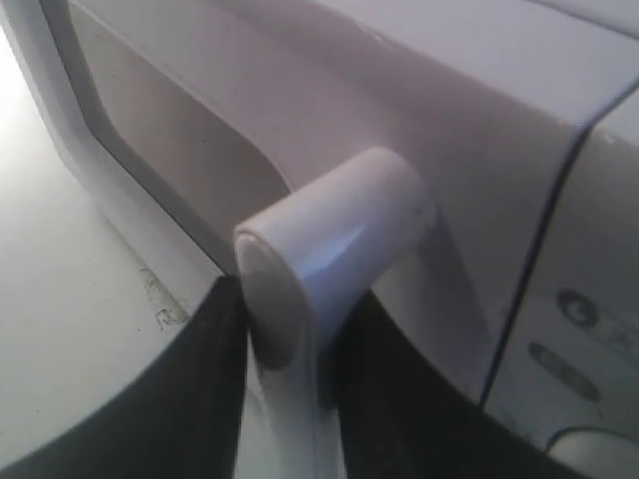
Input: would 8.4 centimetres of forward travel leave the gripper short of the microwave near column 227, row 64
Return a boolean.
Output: False
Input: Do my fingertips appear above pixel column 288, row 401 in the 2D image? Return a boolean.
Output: True.
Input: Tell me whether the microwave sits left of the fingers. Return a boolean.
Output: True
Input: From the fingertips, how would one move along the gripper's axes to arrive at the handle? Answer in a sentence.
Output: Move 0 centimetres to the right, 3 centimetres up and 2 centimetres back.
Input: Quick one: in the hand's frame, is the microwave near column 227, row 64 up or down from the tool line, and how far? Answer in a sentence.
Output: The up/down move of the end effector in its own frame that lines it up with the microwave near column 227, row 64 is 5 centimetres up.
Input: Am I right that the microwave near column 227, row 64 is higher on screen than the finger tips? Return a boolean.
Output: True.
